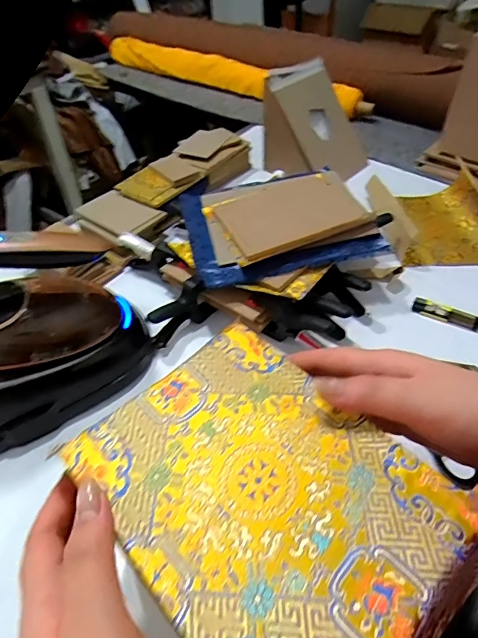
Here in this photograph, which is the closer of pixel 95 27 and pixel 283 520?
pixel 283 520

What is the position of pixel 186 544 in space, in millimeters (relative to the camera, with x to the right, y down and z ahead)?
(-26, 111, 209)

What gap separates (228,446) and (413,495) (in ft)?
0.334

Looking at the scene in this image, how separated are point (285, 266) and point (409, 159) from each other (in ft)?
1.555

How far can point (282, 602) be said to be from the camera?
19.1 centimetres

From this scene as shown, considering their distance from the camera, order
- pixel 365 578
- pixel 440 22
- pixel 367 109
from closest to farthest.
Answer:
1. pixel 365 578
2. pixel 367 109
3. pixel 440 22

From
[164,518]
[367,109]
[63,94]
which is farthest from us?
[63,94]

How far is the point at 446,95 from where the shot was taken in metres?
0.896

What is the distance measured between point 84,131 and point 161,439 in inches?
73.06

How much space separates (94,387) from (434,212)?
60.4cm

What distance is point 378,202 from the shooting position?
0.700 metres

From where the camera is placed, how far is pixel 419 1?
6.981 ft

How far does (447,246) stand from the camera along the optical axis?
25.43 inches

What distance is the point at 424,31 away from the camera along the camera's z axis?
1924 millimetres

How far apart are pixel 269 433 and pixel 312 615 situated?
90mm

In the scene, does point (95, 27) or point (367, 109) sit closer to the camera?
point (367, 109)

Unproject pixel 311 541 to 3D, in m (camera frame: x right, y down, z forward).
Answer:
(0.035, 0.109, 0.209)

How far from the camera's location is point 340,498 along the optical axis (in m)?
0.223

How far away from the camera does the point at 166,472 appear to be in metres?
0.234

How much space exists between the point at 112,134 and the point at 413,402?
189.3cm

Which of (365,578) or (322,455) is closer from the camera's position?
(365,578)

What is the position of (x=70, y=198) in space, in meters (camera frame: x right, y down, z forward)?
(-0.673, -0.483, 1.702)

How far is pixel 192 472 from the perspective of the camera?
0.769 ft
